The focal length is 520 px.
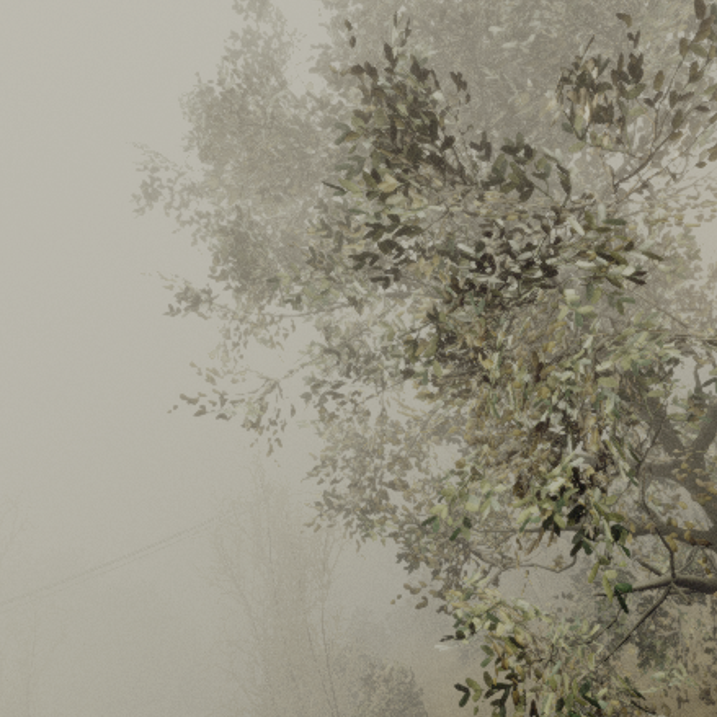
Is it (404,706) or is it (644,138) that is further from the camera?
(404,706)

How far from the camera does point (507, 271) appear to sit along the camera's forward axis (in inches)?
155

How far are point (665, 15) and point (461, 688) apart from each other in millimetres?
8782

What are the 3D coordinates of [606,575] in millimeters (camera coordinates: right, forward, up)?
(1682, 3621, -1426)

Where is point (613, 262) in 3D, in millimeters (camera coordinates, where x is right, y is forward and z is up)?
(1704, 3352, 659)

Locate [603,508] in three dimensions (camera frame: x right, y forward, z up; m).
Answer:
(1.65, 3.56, -0.98)

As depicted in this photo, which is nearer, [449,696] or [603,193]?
[603,193]

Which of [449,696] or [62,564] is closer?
[449,696]

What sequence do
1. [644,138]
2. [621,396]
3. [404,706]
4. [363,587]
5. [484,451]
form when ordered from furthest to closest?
[363,587], [404,706], [644,138], [621,396], [484,451]

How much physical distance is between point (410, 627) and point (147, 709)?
74.5 ft

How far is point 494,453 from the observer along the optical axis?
5116mm

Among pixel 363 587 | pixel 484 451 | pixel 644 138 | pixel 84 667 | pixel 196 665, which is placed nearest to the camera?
pixel 484 451

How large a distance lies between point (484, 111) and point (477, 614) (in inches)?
290

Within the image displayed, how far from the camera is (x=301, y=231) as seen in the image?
9.82 meters

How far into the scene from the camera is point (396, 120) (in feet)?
11.9
